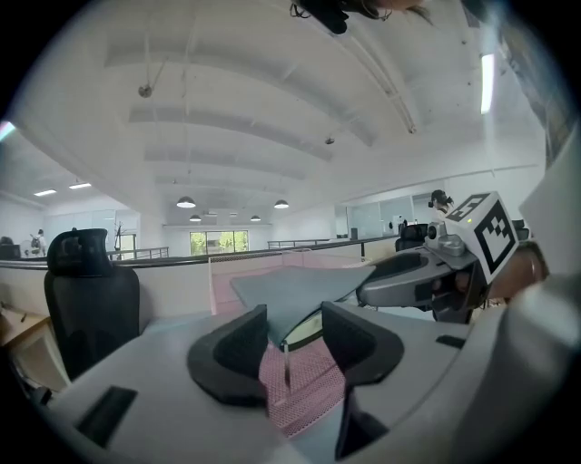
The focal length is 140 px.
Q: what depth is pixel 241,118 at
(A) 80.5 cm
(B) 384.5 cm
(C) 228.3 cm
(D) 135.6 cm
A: (C)
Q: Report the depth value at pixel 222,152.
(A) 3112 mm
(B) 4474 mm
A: (A)
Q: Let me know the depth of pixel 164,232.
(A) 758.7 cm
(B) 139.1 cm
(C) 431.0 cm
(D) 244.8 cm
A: (C)
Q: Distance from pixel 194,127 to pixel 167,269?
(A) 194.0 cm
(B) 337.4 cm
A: (B)
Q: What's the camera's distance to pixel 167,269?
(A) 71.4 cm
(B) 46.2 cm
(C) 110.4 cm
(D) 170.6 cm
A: (B)
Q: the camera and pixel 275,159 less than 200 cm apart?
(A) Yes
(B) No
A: (B)
